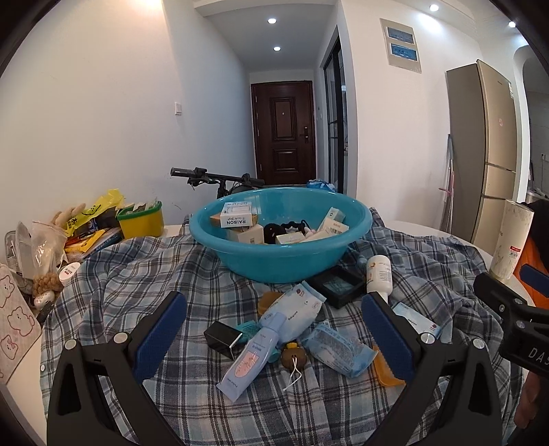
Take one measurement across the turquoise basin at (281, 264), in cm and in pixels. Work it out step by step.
Actual span ≈ 25.9 cm
Opposite edges: (193, 237), (365, 234)
Span in the image = √((365 - 193)² + (237 - 234)²) = 172 px
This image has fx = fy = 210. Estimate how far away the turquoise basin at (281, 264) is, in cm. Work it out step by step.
Distance = focal length · actual span / span in the image = 210 · 25.9 / 172 = 31.6 cm
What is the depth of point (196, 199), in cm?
156.8
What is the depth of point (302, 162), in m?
4.038
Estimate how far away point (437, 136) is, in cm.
125.6
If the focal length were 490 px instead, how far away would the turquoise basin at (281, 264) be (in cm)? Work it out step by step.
Distance = focal length · actual span / span in the image = 490 · 25.9 / 172 = 73.8 cm
